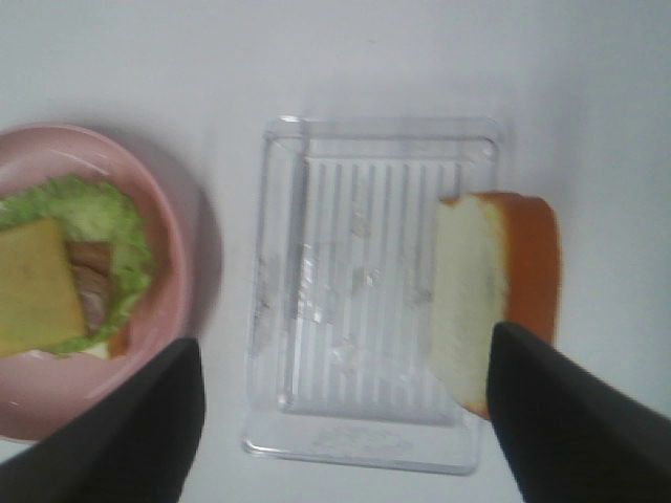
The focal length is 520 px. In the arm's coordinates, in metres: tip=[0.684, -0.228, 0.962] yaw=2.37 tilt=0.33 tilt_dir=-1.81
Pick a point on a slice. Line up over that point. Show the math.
Slice: at (40, 306)
Where the gripper would land: (385, 254)
Gap right in the image ≈ -0.210 m
Gap up in the image ≈ -0.032 m
Image right, in the arm's axes = (cos(yaw), sin(yaw)) = (cos(2.37), sin(2.37)) = (-0.717, 0.697)
Image up, in the arm's axes = (-sin(yaw), cos(yaw)) = (-0.697, -0.717)
Move = gap right · image right + gap up · image up = -0.210 · (-0.717, 0.697) + (-0.032) · (-0.697, -0.717) = (0.173, -0.123) m
New position = tip + move = (0.684, -0.228) + (0.173, -0.123) = (0.857, -0.351) m
Distance to move = √(0.173² + (-0.123)²) = 0.212 m
Lined up before the move (within 0.02 m)? 0.212 ≥ 0.02, so no
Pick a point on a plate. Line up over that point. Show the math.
Plate: at (47, 390)
Where the gripper would land: (385, 254)
Gap right in the image ≈ -0.228 m
Gap up in the image ≈ -0.097 m
Image right, in the arm's axes = (cos(yaw), sin(yaw)) = (cos(2.37), sin(2.37)) = (-0.717, 0.697)
Image up, in the arm's axes = (-sin(yaw), cos(yaw)) = (-0.697, -0.717)
Move = gap right · image right + gap up · image up = -0.228 · (-0.717, 0.697) + (-0.097) · (-0.697, -0.717) = (0.231, -0.089) m
New position = tip + move = (0.684, -0.228) + (0.231, -0.089) = (0.915, -0.317) m
Distance to move = √(0.231² + (-0.089)²) = 0.248 m
Lined up before the move (within 0.02 m)? 0.248 ≥ 0.02, so no
